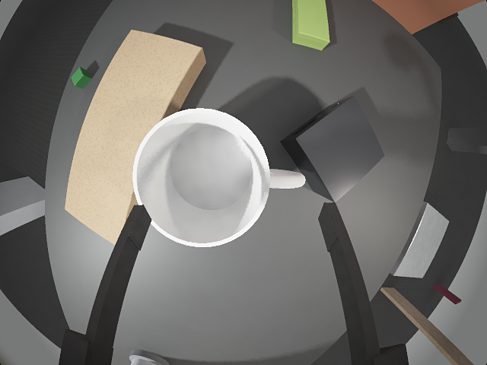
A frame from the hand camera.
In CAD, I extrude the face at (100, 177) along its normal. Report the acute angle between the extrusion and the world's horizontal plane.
approx. 90 degrees
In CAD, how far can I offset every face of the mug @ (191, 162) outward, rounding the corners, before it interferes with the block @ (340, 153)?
approx. 1 centimeter
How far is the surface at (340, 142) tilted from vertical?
approx. 90 degrees
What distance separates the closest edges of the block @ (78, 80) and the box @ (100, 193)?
approx. 5 centimeters
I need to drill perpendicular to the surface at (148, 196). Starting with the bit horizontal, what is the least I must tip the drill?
approx. 0 degrees
